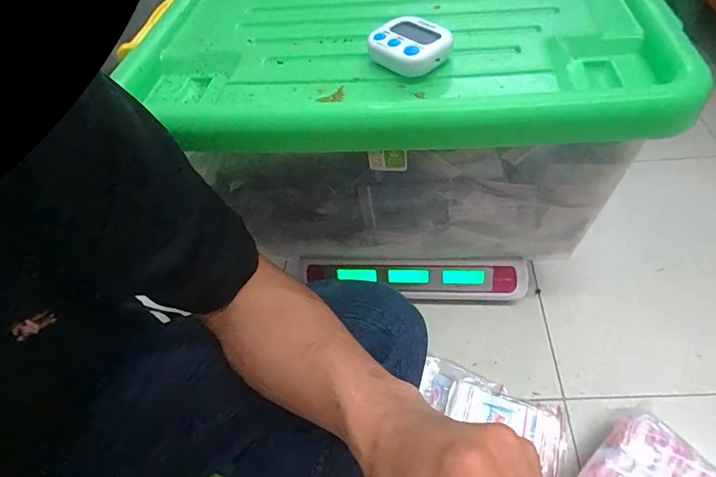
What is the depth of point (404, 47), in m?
0.333
